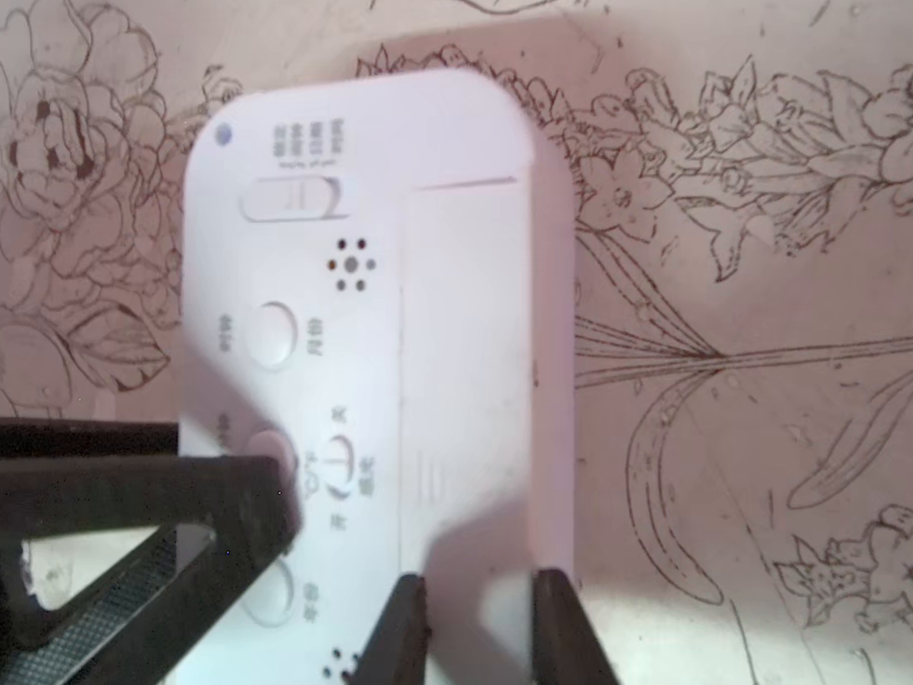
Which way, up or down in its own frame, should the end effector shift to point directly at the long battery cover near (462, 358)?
Up

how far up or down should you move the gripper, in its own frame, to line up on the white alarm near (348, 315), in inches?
Up 1.5 in

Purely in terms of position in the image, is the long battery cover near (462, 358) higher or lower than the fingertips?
Higher

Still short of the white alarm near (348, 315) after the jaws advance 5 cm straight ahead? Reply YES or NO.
NO

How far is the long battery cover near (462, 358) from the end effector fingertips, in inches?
1.6 in

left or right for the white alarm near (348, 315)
Left

